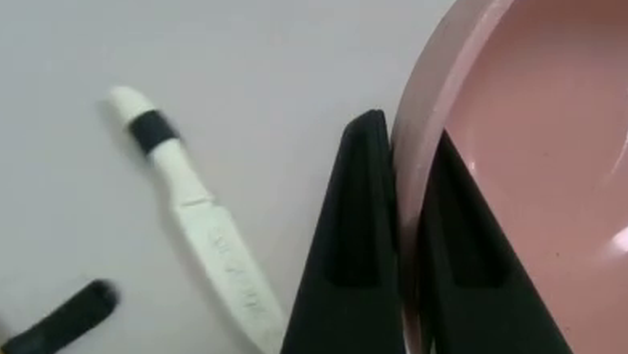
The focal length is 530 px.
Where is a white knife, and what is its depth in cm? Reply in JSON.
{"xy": [236, 277], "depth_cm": 28.7}
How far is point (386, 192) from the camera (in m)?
0.092
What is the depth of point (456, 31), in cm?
9.5
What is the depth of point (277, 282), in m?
0.297
